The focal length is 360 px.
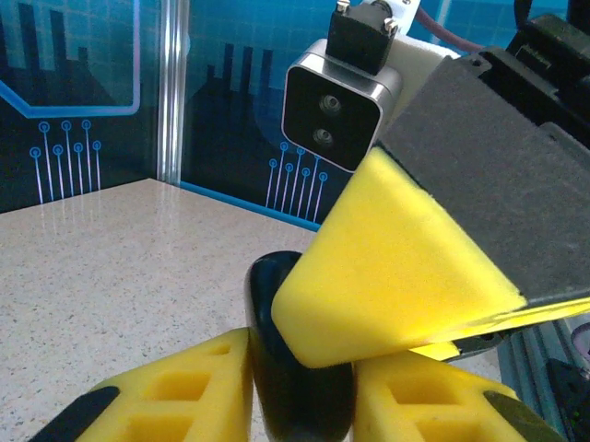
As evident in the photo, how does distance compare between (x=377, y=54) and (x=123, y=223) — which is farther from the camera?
(x=123, y=223)

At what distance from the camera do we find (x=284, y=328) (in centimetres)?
6.8

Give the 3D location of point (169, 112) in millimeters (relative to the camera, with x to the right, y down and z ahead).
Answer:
(-271, -232, 770)

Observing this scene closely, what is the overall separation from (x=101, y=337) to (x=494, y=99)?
0.380 metres

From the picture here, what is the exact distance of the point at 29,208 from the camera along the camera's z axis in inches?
22.39

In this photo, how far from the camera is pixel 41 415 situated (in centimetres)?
26.3

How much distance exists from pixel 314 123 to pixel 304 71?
2.3 centimetres

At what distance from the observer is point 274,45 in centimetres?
66.4

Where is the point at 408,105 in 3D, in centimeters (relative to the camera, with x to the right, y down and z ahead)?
(2.2, -2.2, 6.7)

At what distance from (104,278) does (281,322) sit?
1.416 ft

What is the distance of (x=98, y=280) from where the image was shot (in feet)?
1.397

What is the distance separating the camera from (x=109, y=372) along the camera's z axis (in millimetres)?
307

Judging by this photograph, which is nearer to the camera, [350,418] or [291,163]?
[350,418]

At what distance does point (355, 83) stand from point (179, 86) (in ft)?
2.365

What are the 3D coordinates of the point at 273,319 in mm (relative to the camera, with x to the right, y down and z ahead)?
(-4, 20, 71)

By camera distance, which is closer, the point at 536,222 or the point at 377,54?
the point at 536,222

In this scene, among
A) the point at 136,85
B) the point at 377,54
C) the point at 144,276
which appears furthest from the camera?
the point at 136,85

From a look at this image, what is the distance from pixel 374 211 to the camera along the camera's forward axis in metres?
0.061

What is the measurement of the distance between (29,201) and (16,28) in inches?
10.01

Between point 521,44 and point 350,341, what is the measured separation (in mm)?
92

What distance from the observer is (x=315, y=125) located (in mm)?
151

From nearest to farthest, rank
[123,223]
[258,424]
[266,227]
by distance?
1. [258,424]
2. [123,223]
3. [266,227]

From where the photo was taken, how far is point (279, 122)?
2.309ft
